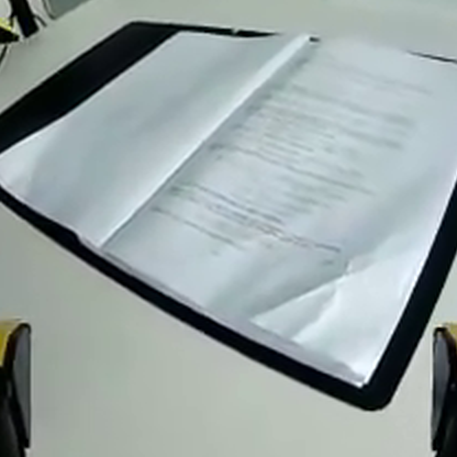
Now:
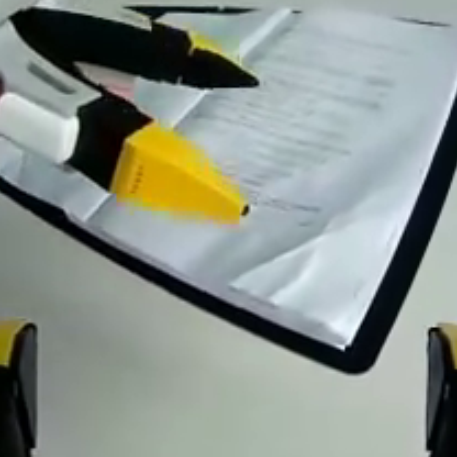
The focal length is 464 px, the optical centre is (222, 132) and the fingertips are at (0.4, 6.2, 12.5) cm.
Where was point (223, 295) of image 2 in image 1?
[243, 331]
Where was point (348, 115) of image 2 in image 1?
[367, 153]
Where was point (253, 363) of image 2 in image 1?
[269, 396]
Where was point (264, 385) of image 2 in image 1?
[278, 417]
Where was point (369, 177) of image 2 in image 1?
[388, 217]
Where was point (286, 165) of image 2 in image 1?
[306, 202]
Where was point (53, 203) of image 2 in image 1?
[65, 224]
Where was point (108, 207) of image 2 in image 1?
[123, 233]
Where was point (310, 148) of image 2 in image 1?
[330, 185]
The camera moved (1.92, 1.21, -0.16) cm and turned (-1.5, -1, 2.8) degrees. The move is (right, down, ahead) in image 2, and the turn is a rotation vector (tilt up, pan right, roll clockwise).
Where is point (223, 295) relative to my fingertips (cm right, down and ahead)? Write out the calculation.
Same point in image 1: (243, 331)
Lens distortion: significant, but it mostly cancels in the depth
Corrected for the turn = (243, 331) rotated by (1.5, 1, -2.8) degrees = (260, 316)
Disparity in x = 260 − 223 = 37 px
Pixels from centre = 260 − 222 = 38 px
Depth = (focal length × move right − pixels from centre × move ahead) / disparity = (464 × 1.92 − 38 × (-0.16)) / 37 = (890.88 − (-6.08)) / 37 = 896.96 / 37 = 24.2 cm
Right of the camera ≈ 0.0 cm
Down from the camera ≈ 8.9 cm
From the fingertips = (right, down, depth) − fingertips = (0.0, 8.9, 24.2) − (0.4, 6.2, 12.5) = (-0.4, 2.7, 11.7) cm
Between the fingers? no
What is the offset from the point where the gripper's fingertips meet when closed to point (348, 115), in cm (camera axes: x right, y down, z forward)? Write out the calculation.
Same point in image 1: (367, 153)
Lens distortion: too large to triangulate
Estimated depth ≈ 31.3 cm
Right of the camera ≈ 8.7 cm
Down from the camera ≈ -1.2 cm
From the fingertips = (right, down, depth) − fingertips = (8.7, -1.2, 31.3) − (0.4, 6.2, 12.5) = (8.3, -7.4, 18.8) cm
Between the fingers? no
